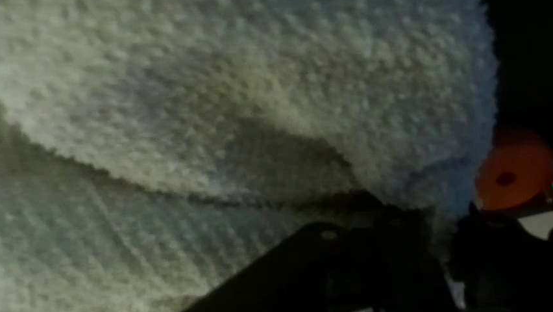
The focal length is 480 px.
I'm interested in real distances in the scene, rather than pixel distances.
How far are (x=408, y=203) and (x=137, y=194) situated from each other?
0.08 metres

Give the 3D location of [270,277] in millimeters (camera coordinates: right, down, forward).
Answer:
(-1, 26, 104)

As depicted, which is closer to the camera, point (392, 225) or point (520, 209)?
point (392, 225)

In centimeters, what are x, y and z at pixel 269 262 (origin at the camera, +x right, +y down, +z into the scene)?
(-0.1, 2.4, 11.0)

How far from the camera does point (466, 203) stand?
0.13 m

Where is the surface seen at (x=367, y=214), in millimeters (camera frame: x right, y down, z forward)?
(28, 18, 145)

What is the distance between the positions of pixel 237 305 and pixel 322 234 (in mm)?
31

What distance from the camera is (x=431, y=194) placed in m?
0.13

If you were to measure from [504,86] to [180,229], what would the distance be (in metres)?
0.11

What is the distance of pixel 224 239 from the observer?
140 millimetres

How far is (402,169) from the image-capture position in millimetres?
130

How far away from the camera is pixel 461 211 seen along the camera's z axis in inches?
5.14

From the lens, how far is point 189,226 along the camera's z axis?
0.459ft

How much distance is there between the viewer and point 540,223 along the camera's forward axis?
0.593 feet

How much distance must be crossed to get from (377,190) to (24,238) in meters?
0.10

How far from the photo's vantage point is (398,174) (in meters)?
0.13

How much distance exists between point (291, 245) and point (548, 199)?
0.350ft

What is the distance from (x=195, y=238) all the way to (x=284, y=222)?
2.6cm

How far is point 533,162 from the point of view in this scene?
0.16m
